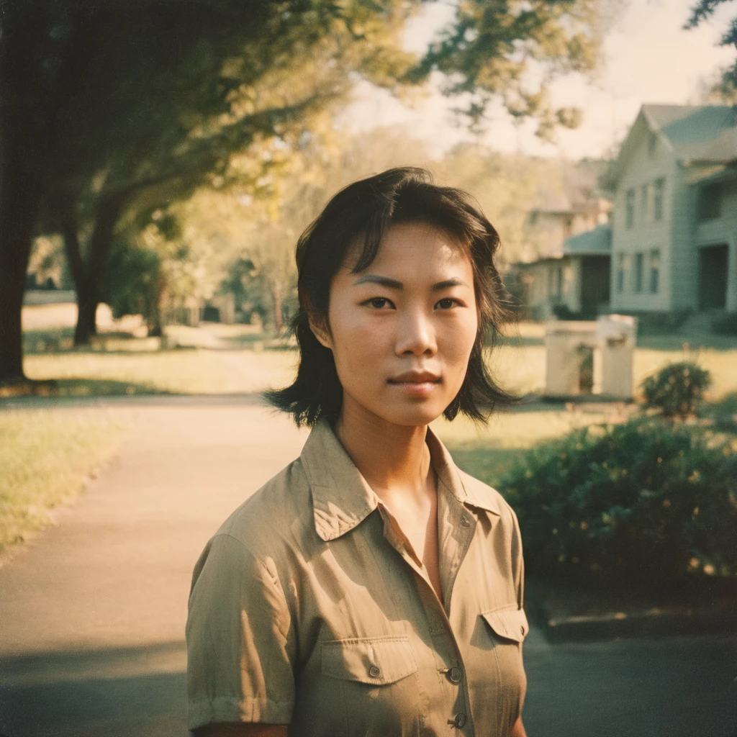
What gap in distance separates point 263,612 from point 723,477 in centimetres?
275

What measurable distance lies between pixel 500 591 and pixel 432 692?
0.88ft

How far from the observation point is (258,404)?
3.65 metres

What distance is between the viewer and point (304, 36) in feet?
10.0

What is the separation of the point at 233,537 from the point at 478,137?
2571mm

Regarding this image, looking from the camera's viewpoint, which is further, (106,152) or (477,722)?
(106,152)

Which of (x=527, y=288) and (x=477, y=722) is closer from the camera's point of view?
(x=477, y=722)

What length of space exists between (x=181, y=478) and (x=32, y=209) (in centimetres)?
130

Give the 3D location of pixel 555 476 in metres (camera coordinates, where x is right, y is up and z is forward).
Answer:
(0.87, -0.50, 3.49)

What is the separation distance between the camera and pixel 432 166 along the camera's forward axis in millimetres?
3189

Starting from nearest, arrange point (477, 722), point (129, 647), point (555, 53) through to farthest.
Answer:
1. point (477, 722)
2. point (129, 647)
3. point (555, 53)

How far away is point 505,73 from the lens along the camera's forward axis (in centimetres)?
328

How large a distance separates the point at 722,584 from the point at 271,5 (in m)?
3.04

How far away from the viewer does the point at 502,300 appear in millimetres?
1713

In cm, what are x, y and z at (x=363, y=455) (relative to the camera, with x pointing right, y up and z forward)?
(-1, -17, 145)

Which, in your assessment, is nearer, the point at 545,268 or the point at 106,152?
the point at 106,152

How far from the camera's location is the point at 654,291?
362 centimetres

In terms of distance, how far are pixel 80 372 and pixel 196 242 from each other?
2.56ft

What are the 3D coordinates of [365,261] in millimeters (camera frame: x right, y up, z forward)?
(-6, 184, 1298)

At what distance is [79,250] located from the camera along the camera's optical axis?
3.19 meters

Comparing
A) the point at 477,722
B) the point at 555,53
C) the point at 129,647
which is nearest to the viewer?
the point at 477,722

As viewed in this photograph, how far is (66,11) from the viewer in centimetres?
276

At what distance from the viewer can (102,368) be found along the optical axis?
11.6ft
